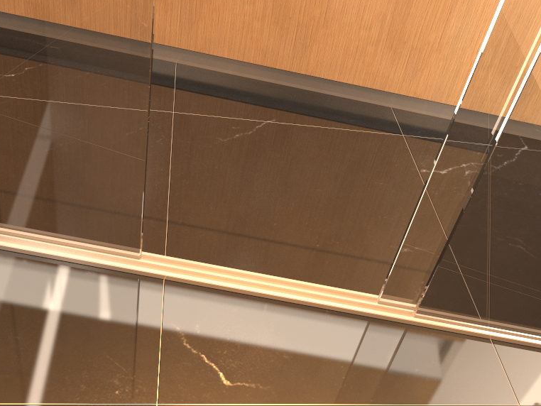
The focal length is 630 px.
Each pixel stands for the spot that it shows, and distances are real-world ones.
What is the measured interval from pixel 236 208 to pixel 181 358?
0.65 metres

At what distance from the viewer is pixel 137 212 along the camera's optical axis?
1.80m

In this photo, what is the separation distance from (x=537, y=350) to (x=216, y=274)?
1.02 m

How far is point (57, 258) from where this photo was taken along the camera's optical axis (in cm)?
188

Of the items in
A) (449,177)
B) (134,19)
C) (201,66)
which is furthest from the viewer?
(201,66)

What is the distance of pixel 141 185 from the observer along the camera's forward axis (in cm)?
173

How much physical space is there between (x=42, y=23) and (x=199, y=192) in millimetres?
899

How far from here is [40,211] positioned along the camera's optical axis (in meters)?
1.83

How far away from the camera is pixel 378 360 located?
5.89ft

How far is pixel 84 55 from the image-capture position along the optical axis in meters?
1.50

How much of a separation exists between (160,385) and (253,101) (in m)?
1.47

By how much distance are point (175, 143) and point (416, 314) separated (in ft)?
3.67

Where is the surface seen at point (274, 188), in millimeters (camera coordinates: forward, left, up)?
(2317, -15, 54)

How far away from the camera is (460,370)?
1.82m

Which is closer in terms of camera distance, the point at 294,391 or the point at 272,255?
the point at 294,391

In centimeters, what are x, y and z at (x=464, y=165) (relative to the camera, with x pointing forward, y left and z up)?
(159, -50, 10)

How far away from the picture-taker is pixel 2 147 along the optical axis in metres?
1.70

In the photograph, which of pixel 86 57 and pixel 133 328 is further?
pixel 133 328

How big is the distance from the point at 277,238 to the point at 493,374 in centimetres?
79

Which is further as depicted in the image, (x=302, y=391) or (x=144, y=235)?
(x=144, y=235)

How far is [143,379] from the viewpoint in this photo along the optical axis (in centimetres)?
163

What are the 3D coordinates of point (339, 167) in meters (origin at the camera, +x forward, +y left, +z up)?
(2.49, -0.27, 0.14)

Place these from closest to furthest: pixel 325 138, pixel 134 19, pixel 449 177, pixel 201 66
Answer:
pixel 134 19, pixel 449 177, pixel 325 138, pixel 201 66
